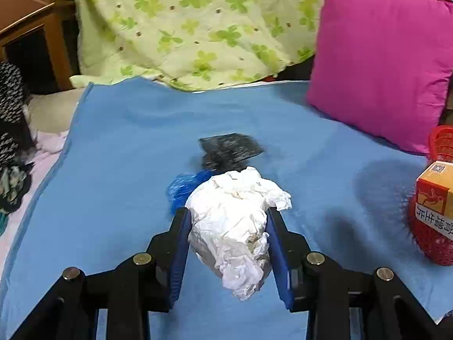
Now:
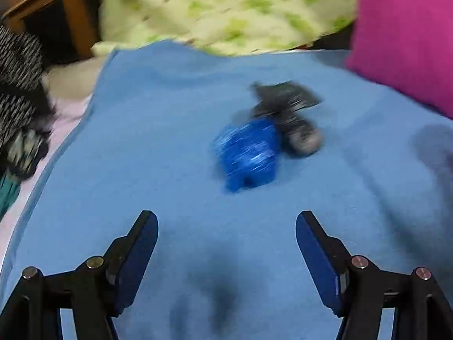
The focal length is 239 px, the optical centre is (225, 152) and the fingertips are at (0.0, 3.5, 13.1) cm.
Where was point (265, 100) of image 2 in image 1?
[210, 151]
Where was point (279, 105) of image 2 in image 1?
[222, 156]
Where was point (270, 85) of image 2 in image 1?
[218, 136]
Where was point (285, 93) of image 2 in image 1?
[231, 144]
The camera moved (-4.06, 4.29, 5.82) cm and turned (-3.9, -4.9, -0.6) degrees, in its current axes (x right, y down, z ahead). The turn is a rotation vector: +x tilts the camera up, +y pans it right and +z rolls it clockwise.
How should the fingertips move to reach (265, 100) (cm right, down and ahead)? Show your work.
In image 1: (210, 151)
Lens distortion: small
Without the rotation = (210, 151) rotated by (3.9, 4.9, 0.6) degrees = (231, 135)
Parallax in y = 135 - 100 = 35 px
Pixels from centre = 135 - 152 = -17 px
Depth = (focal length * move down - pixels from centre * move ahead) / parallax = (239 * 4.29 - (-17) * 5.82) / 35 = (1025.31 - (-98.94)) / 35 = 1124.25 / 35 = 32.1 cm
Right of the camera ~ 5.6 cm
Down from the camera ~ -7.2 cm
Offset = (right, down, depth) - fingertips = (5.6, -7.2, 32.1) - (0.0, 3.5, 13.1) = (5.6, -10.7, 19.0) cm
Between the fingers? no
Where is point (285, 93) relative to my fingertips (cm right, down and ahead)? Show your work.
In image 1: (231, 144)
Lens distortion: too large to triangulate
Depth by eye ~ 33.0 cm
Right of the camera ~ 8.7 cm
Down from the camera ~ -8.5 cm
Offset = (right, down, depth) - fingertips = (8.7, -8.5, 33.0) - (0.0, 3.5, 13.1) = (8.7, -12.0, 19.9) cm
Between the fingers? no
